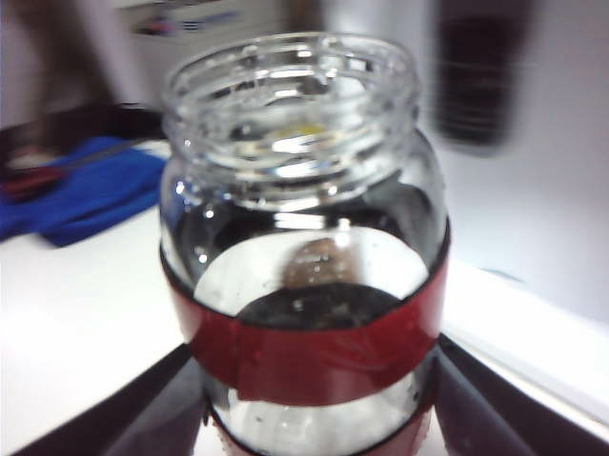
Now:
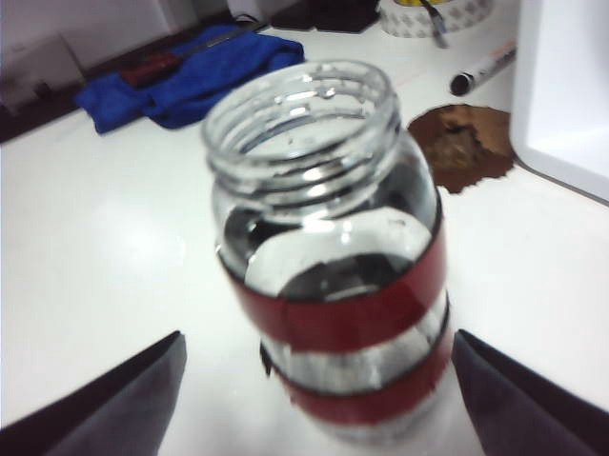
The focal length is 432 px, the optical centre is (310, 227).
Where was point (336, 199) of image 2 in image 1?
moved
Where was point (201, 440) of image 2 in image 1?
out of view
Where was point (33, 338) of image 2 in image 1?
out of view
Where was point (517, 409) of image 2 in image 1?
on the gripper
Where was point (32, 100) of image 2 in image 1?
out of view
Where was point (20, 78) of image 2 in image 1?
out of view
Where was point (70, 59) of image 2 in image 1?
out of view
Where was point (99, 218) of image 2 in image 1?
out of view
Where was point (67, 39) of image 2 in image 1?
out of view
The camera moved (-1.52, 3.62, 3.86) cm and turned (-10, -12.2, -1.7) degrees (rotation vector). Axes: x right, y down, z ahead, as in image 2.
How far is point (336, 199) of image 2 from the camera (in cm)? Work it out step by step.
Same point in image 1: it moved, so can't triangulate
Estimated depth ≈ 9.2 cm
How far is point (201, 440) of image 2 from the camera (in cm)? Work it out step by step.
Same point in image 1: out of view, so can't triangulate
Estimated depth ≈ 18.5 cm
